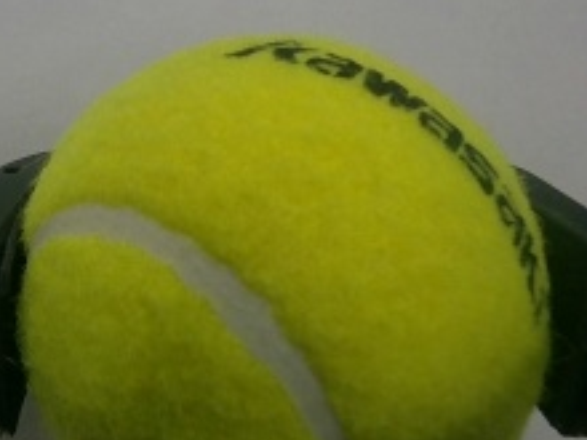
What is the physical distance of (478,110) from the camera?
0.16 metres

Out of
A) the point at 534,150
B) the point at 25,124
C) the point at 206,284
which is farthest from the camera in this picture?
the point at 534,150

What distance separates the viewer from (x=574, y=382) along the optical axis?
0.273 feet

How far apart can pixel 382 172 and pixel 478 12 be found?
0.14 m

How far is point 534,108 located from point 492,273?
12.4 cm

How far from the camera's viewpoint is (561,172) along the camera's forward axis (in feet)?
0.52

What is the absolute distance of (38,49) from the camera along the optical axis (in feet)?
0.40

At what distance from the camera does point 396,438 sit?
5.0 cm

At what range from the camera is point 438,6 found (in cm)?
16.4

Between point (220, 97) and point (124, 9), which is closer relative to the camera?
point (220, 97)

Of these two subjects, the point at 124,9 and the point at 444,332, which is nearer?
the point at 444,332

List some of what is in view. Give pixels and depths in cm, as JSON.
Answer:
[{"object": "ball", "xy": [284, 276], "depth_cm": 4.4}]

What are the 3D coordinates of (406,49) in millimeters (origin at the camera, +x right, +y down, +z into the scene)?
(29, -45, 155)

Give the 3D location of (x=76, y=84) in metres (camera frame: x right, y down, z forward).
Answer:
(-0.048, -0.030, 0.122)

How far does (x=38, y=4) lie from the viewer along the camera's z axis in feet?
0.41

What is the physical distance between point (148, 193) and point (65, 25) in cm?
9.9

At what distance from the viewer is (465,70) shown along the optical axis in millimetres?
159
